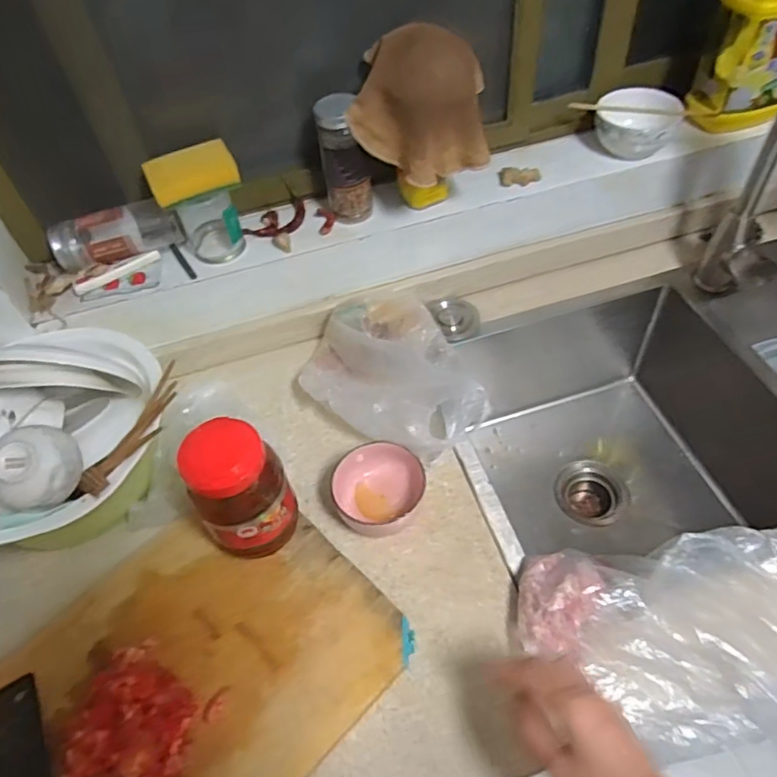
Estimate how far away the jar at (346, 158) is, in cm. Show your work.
Edges: (333, 93), (353, 224)
Physical size ≈ 17.0 cm
Size in the image = √((353 - 333)² + (224 - 93)²) = 133 px
Focal length ≈ 590 px
Distance from the camera = focal length × physical size / size in the image = 590 × 17.0 / 133 = 75.4 cm
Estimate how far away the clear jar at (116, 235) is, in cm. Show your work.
Edges: (52, 252), (177, 217)
Physical size ≈ 16.8 cm
Size in the image = √((177 - 52)² + (252 - 217)²) = 130 px
Distance from the camera = focal length × physical size / size in the image = 590 × 16.8 / 130 = 76.2 cm
